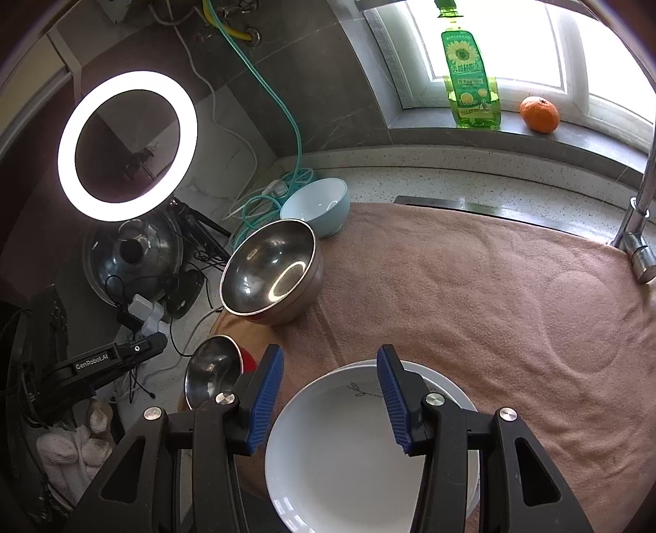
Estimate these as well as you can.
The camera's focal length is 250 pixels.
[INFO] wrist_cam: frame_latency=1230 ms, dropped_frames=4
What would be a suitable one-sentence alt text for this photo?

Two black grippers with blue pads reach over white plates and metal bowls on a brown towel beside a kitchen window.

i need the depth for the spot at pixel (x=372, y=231)

0.355 meters from the camera.

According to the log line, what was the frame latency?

The frame latency was 1230 ms.

What's the distance to the stacked white plates at (x=349, y=443) from the camera position?

It's 0.209 meters away.

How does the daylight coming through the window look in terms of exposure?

The window is so bright that the view outside is washed out to white.

Which is farther out, the towel-covered desk at (x=472, y=295) or the spot at pixel (x=514, y=386)?

I'd go with the towel-covered desk at (x=472, y=295).

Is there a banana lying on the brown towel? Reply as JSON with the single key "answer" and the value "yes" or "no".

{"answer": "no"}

